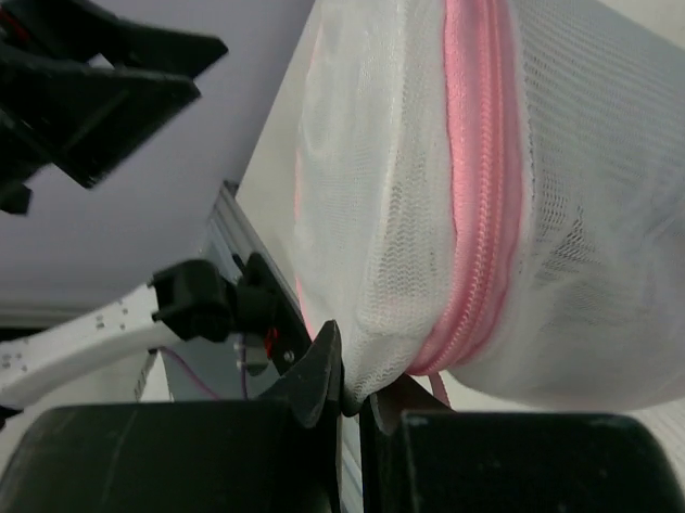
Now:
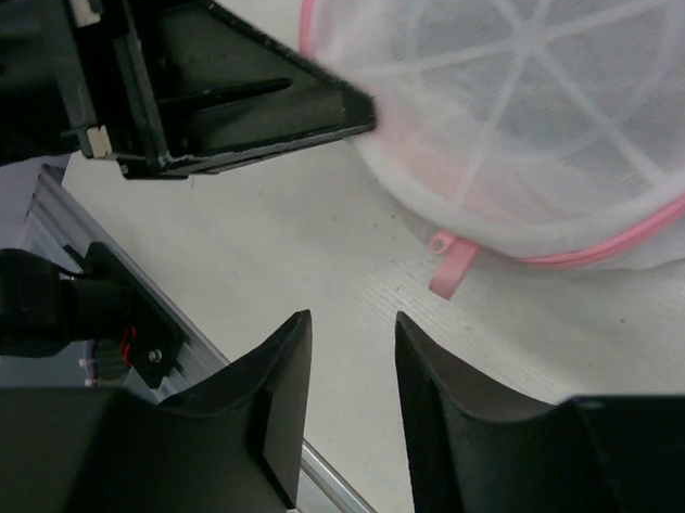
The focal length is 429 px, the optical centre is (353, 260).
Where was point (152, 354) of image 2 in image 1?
[287, 354]
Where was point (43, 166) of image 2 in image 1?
[224, 182]
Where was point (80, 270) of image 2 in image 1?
[242, 275]
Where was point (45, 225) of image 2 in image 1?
[220, 230]
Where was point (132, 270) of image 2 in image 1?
[280, 282]
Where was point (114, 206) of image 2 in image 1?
[271, 225]
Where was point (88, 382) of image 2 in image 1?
[241, 363]
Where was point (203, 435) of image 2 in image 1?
on the gripper
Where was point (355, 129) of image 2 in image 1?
moved
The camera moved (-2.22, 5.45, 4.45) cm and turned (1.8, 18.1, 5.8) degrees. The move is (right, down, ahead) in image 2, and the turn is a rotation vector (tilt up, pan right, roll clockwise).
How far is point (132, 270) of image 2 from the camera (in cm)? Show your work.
Same point in image 1: (280, 282)
Lens distortion: small
Corrected for the turn = (280, 282) rotated by (-1.8, -18.1, -5.8) degrees = (131, 314)
Shift in y = 314 − 270 = 44 px
Pixels from centre = 314 − 260 = 54 px
Depth = (focal length × move down − pixels from centre × move ahead) ÷ shift = (429 × 5.45 − 54 × 4.45) ÷ 44 = (2338.05 − 240.3) ÷ 44 = 2097.75 ÷ 44 = 47.7 cm
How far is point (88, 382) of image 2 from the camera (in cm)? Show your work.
Same point in image 1: (241, 363)
Lens distortion: small
Corrected for the turn = (241, 363) rotated by (-1.8, -18.1, -5.8) degrees = (90, 414)
Shift in y = 414 − 382 = 32 px
Pixels from centre = 414 − 260 = 154 px
Depth = (focal length × move down − pixels from centre × move ahead) ÷ shift = (429 × 5.45 − 154 × 4.45) ÷ 32 = (2338.05 − 685.3) ÷ 32 = 1652.75 ÷ 32 = 51.6 cm
